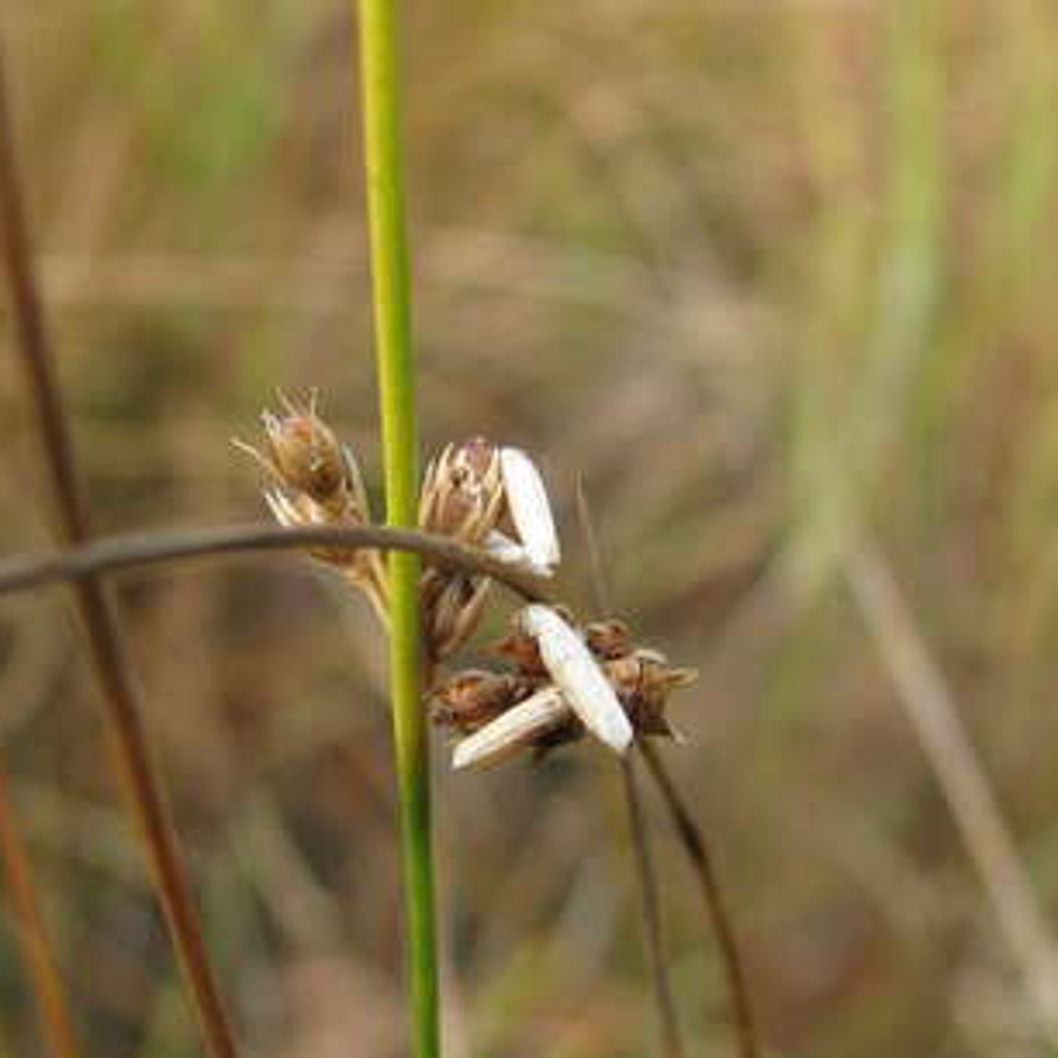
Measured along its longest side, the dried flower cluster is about 21 millimeters.
